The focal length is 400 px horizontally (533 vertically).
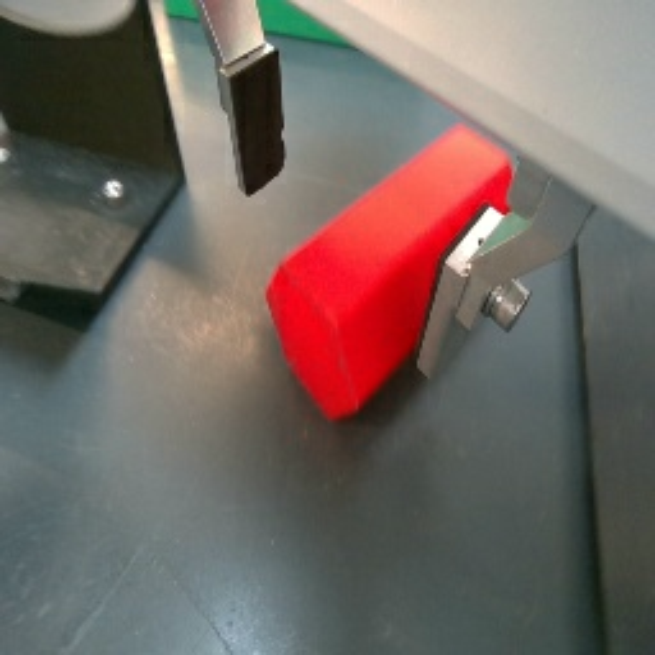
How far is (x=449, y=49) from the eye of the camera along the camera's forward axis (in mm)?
70

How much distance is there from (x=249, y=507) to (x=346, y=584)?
1.49 inches

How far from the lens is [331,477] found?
14.4cm

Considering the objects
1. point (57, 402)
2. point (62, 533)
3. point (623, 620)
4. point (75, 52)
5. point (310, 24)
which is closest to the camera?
point (623, 620)

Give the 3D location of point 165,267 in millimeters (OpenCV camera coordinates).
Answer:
(-76, -22, 194)

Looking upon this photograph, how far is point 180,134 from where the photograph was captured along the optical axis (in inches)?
9.92

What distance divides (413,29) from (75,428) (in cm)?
15.4

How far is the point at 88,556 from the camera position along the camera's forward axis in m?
0.130

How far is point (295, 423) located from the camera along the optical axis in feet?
0.507

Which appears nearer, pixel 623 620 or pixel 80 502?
pixel 623 620

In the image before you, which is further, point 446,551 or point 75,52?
point 75,52

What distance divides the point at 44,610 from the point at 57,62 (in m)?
0.191

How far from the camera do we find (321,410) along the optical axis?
0.516 feet

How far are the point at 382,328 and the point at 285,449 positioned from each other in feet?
0.166

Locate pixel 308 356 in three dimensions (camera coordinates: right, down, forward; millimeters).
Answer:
(-4, 8, 145)

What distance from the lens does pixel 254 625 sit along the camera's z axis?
0.121 m

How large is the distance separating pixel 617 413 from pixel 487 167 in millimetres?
83

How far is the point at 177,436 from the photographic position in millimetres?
151

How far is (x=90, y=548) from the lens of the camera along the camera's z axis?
0.131 metres

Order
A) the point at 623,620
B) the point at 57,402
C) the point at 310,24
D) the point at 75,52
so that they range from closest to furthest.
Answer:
the point at 623,620
the point at 57,402
the point at 75,52
the point at 310,24

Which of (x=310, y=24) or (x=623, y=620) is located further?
(x=310, y=24)

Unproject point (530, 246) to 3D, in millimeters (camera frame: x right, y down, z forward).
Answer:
(50, -14, 94)

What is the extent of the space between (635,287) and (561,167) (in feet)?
0.424
